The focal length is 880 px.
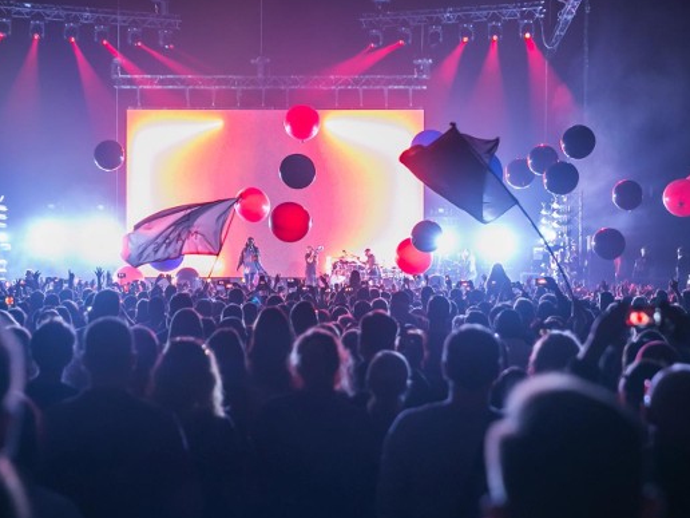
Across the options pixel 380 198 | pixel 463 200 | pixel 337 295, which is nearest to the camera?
pixel 463 200

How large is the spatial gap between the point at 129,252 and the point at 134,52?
17.3m

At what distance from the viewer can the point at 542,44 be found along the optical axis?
2640 centimetres

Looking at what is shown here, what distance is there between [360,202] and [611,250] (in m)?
15.0

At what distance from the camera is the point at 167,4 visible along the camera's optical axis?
26.8 meters

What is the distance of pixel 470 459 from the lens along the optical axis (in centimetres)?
336

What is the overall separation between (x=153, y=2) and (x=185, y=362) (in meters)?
23.7

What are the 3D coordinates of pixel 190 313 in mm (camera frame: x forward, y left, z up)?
(6746, 1184, -420)

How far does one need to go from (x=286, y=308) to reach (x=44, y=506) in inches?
283

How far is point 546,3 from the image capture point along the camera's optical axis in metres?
25.1

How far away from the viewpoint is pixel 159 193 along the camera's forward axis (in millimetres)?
27229

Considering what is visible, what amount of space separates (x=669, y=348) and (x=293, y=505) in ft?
8.12

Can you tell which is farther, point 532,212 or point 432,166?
point 532,212

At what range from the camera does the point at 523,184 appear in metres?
15.2

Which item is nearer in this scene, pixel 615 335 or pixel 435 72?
pixel 615 335

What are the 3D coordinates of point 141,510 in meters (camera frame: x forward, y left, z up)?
(3.44, 0.80, -0.98)

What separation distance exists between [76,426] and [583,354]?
2143mm

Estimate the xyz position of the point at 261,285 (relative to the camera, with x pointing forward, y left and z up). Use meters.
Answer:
(12.77, 1.21, -0.39)

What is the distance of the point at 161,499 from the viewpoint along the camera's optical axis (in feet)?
11.2

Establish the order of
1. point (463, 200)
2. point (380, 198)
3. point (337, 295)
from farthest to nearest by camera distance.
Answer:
1. point (380, 198)
2. point (337, 295)
3. point (463, 200)

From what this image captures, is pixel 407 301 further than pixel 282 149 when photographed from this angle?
No

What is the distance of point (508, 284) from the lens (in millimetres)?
11088

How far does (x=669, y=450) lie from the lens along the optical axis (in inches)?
119
